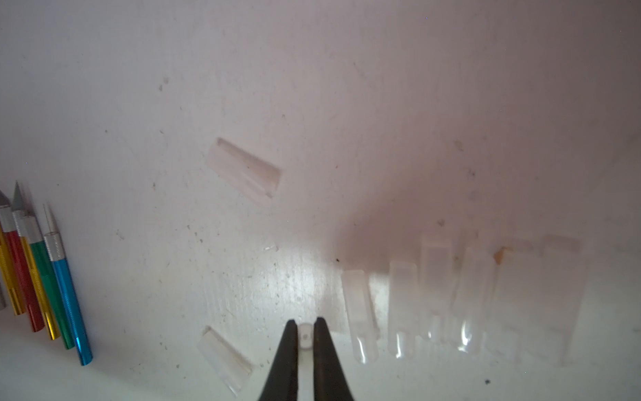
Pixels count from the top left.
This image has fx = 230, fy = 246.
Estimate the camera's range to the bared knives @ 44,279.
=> Depth: 19 centimeters.
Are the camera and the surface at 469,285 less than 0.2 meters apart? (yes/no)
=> yes
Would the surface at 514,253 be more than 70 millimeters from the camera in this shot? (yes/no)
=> yes
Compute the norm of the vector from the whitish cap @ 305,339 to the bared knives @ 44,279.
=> ~26 centimeters
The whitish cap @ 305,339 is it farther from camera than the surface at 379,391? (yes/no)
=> no
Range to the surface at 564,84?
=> It's about 9 centimeters away.
